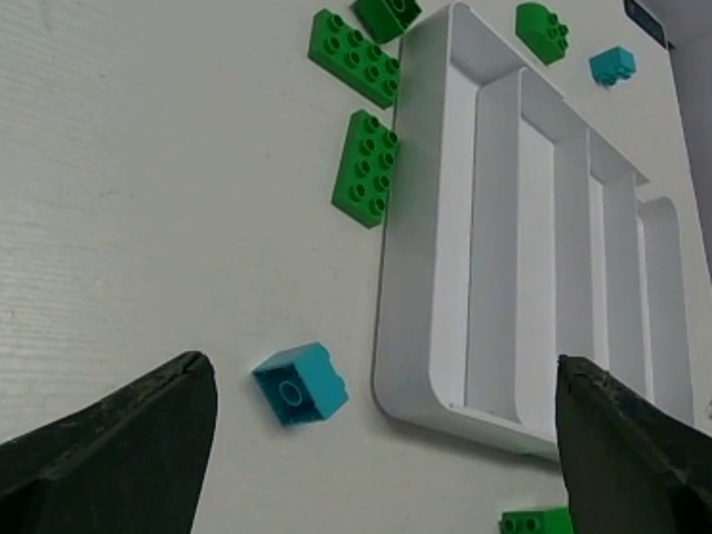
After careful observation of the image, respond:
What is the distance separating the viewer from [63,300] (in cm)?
30.4

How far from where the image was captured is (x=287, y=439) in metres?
0.361

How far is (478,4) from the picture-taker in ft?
1.916

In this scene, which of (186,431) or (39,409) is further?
(39,409)

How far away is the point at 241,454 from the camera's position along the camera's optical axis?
0.342 m

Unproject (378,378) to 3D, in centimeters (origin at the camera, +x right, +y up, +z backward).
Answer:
(1.3, -6.0, -40.4)

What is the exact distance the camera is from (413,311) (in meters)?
0.402

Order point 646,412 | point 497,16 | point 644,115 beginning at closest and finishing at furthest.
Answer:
1. point 646,412
2. point 497,16
3. point 644,115

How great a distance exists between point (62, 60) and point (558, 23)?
44.5 centimetres

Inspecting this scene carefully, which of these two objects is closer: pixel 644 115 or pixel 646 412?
pixel 646 412

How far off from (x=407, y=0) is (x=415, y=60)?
0.039 m

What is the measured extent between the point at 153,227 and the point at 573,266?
0.336 metres

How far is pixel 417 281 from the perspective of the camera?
0.408 m

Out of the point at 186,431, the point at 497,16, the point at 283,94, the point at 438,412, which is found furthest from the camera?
the point at 497,16

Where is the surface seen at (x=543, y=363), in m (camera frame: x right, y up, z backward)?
(0.133, -0.069, -0.525)

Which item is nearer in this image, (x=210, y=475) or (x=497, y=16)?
(x=210, y=475)

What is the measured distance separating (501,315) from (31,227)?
27.0 cm

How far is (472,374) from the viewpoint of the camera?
45.8cm

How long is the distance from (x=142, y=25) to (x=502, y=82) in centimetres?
26.8

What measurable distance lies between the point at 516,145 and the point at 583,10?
308 mm

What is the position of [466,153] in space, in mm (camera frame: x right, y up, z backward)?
(77, 79, -520)

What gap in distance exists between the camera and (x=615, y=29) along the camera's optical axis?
0.774 m

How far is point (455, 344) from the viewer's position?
0.461 metres
